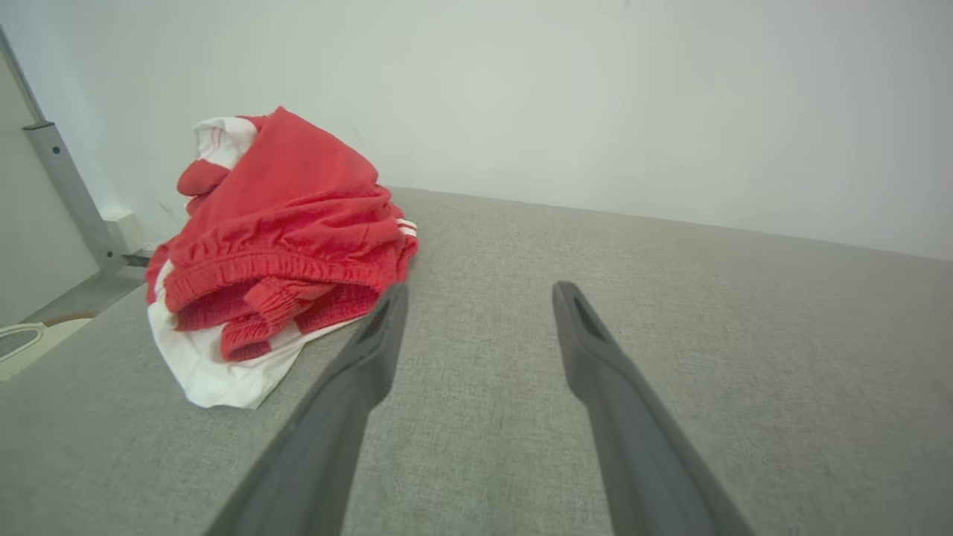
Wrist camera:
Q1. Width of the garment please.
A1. Around 20.3 cm

